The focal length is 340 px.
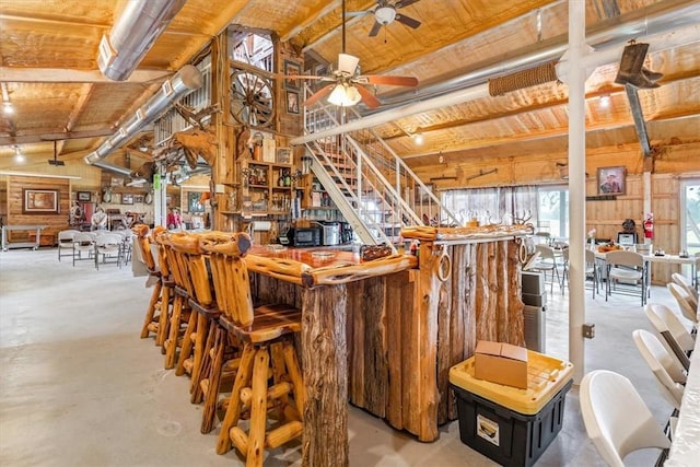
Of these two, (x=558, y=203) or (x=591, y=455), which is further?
(x=558, y=203)

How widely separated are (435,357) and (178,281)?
230 centimetres

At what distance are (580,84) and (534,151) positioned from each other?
6.03m

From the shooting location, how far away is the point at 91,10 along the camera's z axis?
3.57 meters

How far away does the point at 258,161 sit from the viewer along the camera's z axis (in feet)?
19.6

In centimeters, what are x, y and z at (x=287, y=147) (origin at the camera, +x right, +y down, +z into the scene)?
(-120, -165, 657)

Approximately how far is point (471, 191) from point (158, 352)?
27.7 ft

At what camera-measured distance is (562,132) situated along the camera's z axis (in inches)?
288

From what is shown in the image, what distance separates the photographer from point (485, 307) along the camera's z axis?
261cm

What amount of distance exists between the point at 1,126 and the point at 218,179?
730 centimetres

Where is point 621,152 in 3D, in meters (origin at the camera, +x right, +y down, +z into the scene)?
(5.90, -1.76, 7.46)

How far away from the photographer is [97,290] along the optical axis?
6438mm

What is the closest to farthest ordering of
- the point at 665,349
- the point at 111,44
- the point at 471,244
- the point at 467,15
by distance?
the point at 665,349, the point at 471,244, the point at 111,44, the point at 467,15

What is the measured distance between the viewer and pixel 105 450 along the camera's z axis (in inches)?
81.0

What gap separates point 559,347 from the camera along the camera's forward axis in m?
3.70

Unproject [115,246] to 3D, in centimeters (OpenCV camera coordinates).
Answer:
(-652, 36, 954)

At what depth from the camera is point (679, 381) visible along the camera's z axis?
165 centimetres

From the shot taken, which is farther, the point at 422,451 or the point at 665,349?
the point at 422,451

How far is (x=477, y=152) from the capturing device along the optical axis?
353 inches

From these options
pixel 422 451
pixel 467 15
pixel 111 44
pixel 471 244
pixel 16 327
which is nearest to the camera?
pixel 422 451

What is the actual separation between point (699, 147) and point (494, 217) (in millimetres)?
4029

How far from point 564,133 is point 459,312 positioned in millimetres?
6694
